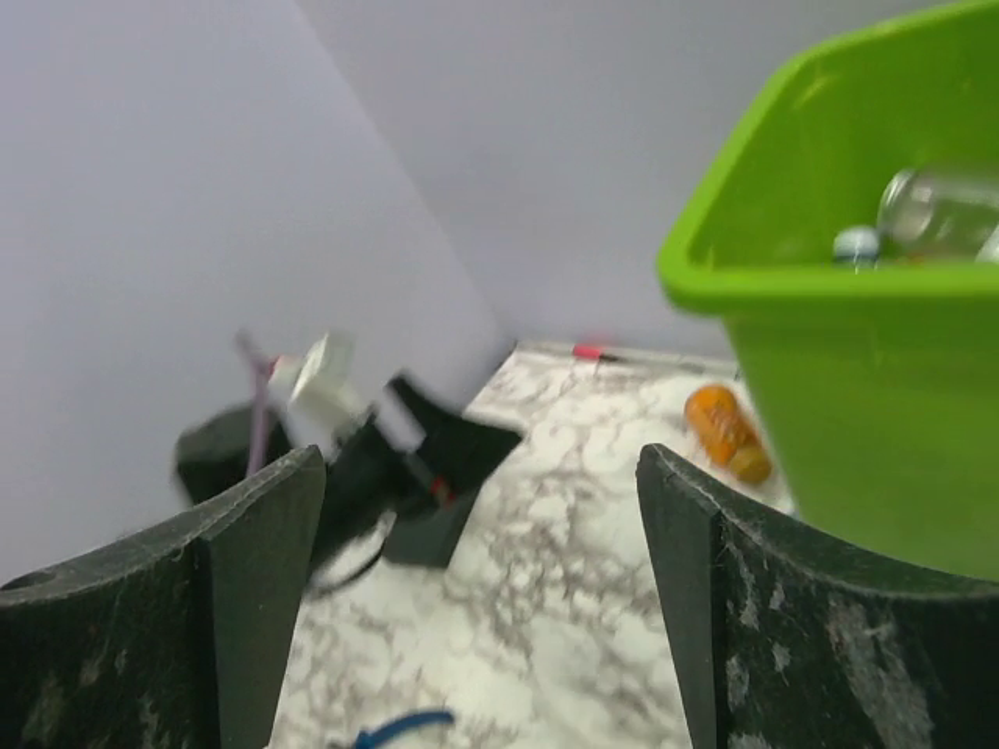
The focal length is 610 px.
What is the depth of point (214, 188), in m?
0.747
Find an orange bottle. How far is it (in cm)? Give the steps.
Position in the image: (712, 412)
Endpoints: (699, 389), (755, 482)
Span in the image = √((755 - 699)² + (482 - 389)²) = 109 px
Actual span ≈ 11.9 cm
Distance from the camera = focal length · actual span / span in the image = 610 · 11.9 / 109 = 66.6 cm
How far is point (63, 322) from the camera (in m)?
0.660
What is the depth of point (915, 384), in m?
0.289
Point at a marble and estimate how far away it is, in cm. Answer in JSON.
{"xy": [536, 638], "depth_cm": 63.2}
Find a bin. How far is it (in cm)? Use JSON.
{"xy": [871, 367], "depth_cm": 29.5}
